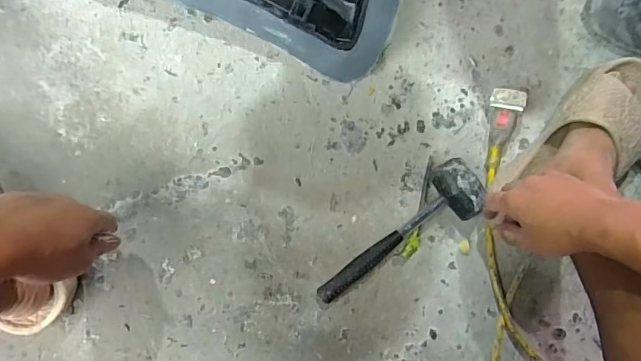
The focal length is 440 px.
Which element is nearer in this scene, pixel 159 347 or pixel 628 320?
pixel 628 320

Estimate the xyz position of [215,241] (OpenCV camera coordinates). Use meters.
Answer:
(-0.130, 0.077, 0.550)

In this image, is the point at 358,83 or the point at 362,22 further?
the point at 358,83

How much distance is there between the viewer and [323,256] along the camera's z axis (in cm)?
55.5

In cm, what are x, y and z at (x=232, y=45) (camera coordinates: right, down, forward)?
(-11.2, -17.3, 58.2)

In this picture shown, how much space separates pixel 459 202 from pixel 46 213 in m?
0.43

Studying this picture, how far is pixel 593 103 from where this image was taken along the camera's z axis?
524 millimetres

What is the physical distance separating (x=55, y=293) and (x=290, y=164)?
0.30 metres

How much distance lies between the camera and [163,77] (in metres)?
0.57

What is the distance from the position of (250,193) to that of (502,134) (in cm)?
33.6

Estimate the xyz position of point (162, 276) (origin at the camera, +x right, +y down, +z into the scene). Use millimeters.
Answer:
(-191, 118, 539)

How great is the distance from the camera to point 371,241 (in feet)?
1.83

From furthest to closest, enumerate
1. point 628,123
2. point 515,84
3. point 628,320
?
point 515,84 > point 628,123 > point 628,320

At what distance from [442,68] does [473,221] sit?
212 mm

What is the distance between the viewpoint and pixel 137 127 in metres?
0.56

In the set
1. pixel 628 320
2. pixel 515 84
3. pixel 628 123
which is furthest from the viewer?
pixel 515 84

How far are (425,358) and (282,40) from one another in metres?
0.44

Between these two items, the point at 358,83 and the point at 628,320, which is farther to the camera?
the point at 358,83

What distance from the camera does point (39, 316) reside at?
19.68 inches

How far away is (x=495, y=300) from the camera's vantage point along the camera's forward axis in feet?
1.82

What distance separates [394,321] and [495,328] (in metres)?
0.13

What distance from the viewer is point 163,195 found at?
552 millimetres

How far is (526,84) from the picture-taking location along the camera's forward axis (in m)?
0.60
